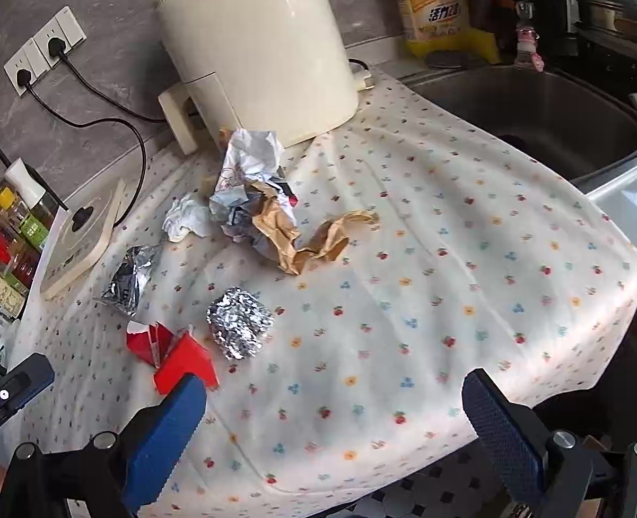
how about the cream air fryer seen at <253, 43>, is it farther than 0.1 m from the camera
A. No
B. Yes
B
Is the distance from the camera to the white tissue seen at <184, 221> smaller than the distance from the camera to the torn red carton seen at <174, 354>?
A. Yes
B. No
B
Distance between the silver snack bag seen at <129, 277> and the sink seen at <534, 112> please
A. 0.670 m
B. 1.361 m
C. 2.765 m
A
Find the distance between the foil ball seen at <240, 322> and the spot at <518, 91>.
A. 0.315 m
B. 0.587 m
B
Quick sanity check: the sink seen at <534, 112> more than 0.2 m out from the camera?
A. No
B. Yes
B
Please report the distance between the lens and the silver snack bag seen at <129, 277>.
A. 0.159 m
B. 0.299 m
C. 0.085 m
B
